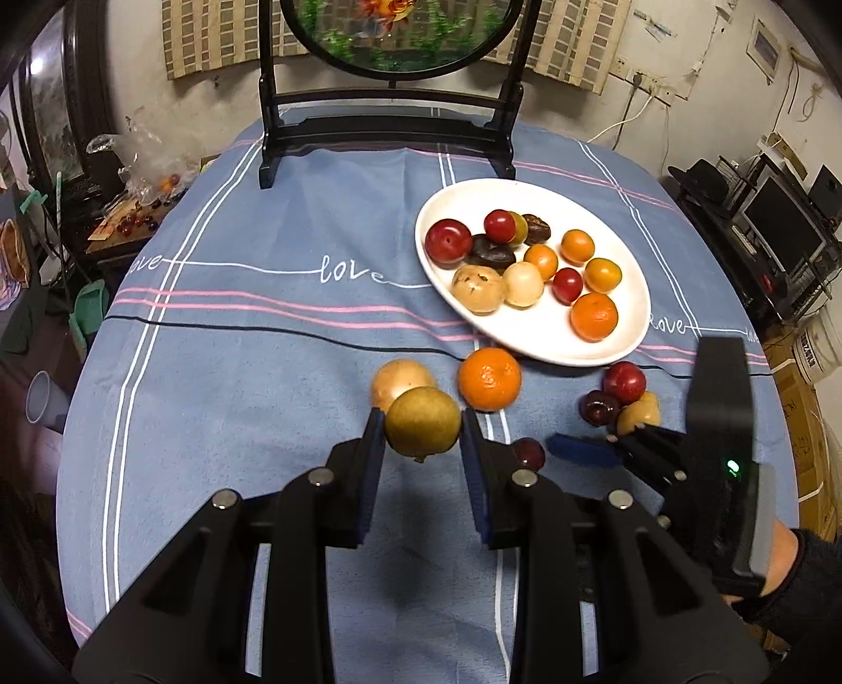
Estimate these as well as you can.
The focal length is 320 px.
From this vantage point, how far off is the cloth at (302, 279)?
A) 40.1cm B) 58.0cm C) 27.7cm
C
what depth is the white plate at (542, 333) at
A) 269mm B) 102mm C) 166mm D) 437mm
A
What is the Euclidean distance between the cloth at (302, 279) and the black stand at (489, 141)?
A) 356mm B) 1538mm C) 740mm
A
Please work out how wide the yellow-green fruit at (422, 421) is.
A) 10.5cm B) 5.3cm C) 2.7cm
C
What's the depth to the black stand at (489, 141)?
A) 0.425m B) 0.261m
A
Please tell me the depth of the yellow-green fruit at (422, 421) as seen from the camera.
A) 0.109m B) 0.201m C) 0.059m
A
